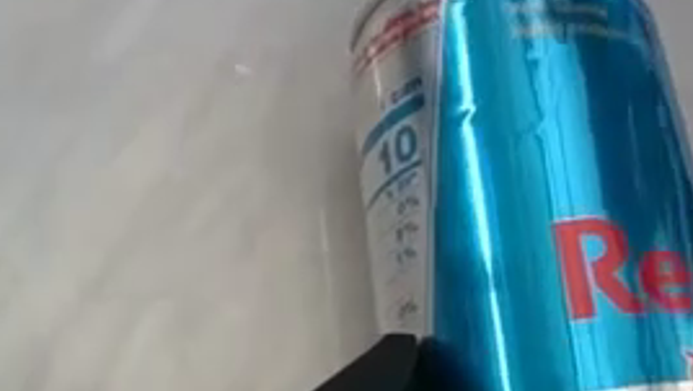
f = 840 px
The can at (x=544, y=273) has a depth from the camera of 10 centimetres.
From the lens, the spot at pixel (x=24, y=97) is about 16 centimetres away.
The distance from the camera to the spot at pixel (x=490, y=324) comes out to 11 centimetres.
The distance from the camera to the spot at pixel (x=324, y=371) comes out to 15 centimetres.
